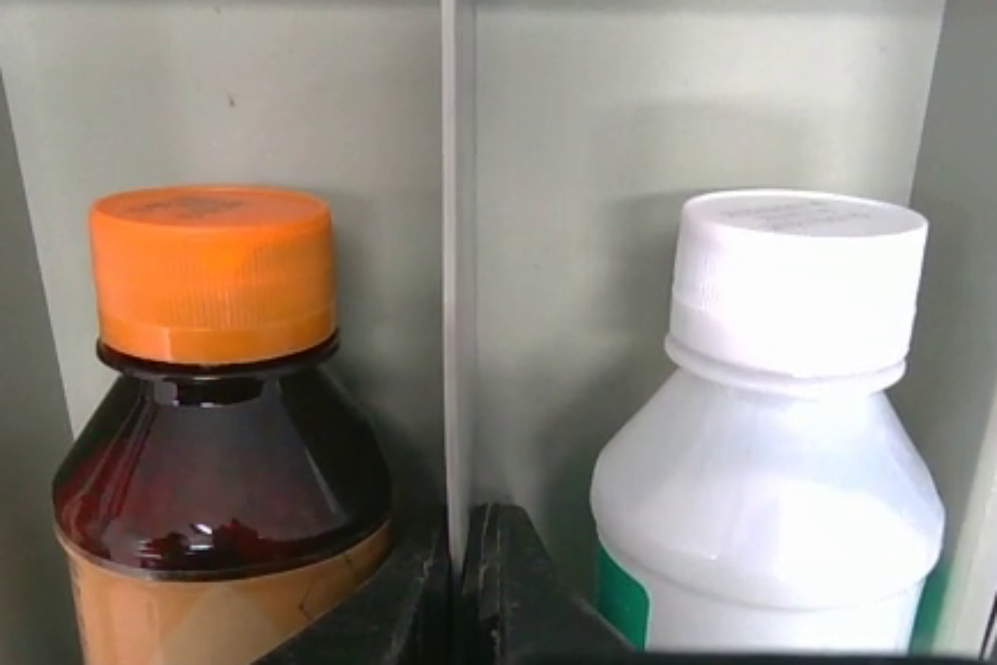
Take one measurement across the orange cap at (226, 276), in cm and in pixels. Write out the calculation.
Real size ≈ 2.8 cm
Opposite edges: (95, 276), (335, 276)
Size in the image = 335 - 95 = 240 px
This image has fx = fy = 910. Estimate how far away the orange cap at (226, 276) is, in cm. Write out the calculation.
Depth = focal length · real size / size in the image = 910 · 2.8 / 240 = 10.6 cm
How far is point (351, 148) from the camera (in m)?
0.135
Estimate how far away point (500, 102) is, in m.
0.134
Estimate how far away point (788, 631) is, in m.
0.122
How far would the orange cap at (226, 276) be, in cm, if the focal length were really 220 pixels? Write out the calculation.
Depth = focal length · real size / size in the image = 220 · 2.8 / 240 = 2.6 cm
